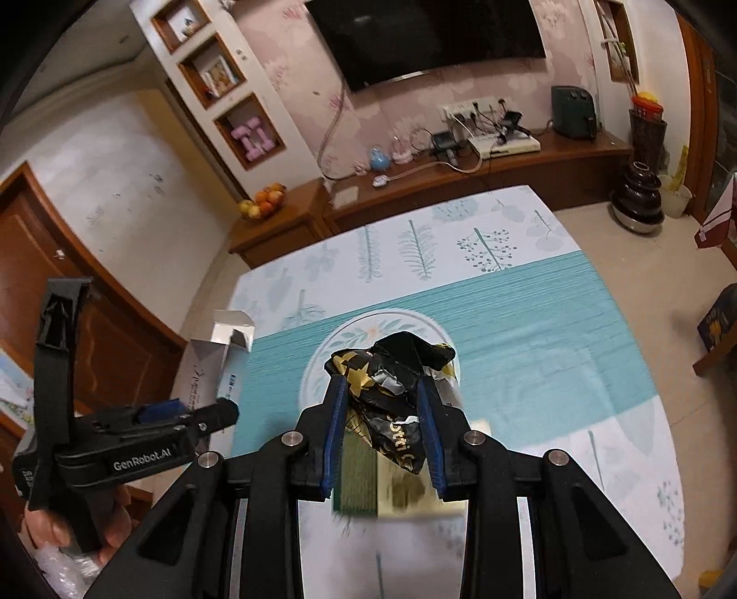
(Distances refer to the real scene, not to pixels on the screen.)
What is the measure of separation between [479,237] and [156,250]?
8.341 ft

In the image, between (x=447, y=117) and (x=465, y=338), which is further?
(x=447, y=117)

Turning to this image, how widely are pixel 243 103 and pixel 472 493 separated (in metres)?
1.808

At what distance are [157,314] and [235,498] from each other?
8.154 feet

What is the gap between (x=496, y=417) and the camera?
0.249 metres

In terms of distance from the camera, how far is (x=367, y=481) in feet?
0.765

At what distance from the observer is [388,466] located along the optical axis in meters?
0.233

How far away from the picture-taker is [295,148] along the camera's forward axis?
1392mm

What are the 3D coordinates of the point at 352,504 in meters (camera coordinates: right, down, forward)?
(-0.025, 0.179, 0.225)

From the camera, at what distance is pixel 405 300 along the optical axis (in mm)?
385

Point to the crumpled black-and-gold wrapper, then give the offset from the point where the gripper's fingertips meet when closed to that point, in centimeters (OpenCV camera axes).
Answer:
(392,387), offset (0.5, -0.3, 0.0)

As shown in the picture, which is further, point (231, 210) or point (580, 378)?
point (231, 210)

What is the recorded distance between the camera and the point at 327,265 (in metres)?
0.508

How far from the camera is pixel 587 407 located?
21.4cm

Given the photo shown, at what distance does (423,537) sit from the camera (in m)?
0.200

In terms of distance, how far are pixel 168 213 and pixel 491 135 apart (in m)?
2.651

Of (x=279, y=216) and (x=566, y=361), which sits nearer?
(x=566, y=361)

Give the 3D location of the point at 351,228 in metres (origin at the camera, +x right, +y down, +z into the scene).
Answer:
(-0.140, -0.445, 1.402)
